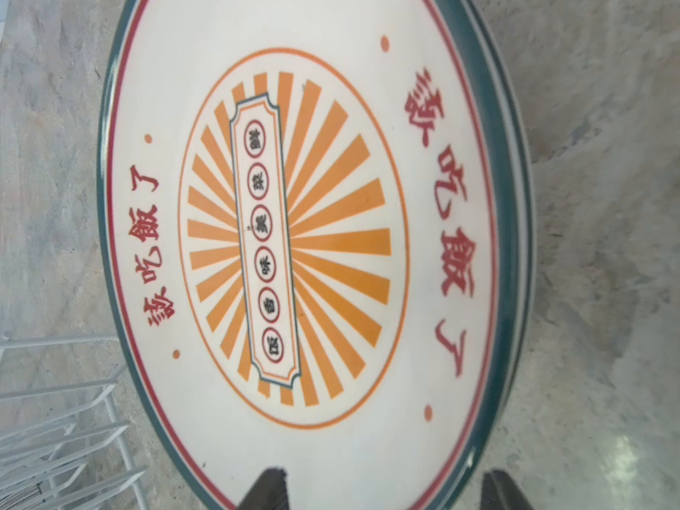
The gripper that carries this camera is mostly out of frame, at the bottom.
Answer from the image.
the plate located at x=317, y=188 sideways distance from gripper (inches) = 0.8 left
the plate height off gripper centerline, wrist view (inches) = 1.4 up
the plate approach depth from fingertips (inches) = 3.0
